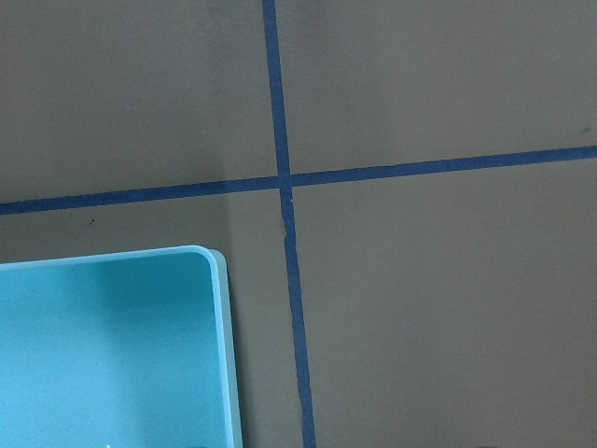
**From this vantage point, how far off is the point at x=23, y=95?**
Somewhere near 13.7 inches.

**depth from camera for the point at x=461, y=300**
That's 14.3 inches.

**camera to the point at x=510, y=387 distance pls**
The depth is 14.4 inches.

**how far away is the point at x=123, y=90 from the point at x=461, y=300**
Close to 12.9 inches.

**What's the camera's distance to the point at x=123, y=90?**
It's 13.8 inches away.

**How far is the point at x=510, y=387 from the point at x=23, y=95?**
Straight line: 18.5 inches.

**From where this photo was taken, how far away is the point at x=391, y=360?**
14.2 inches from the camera.

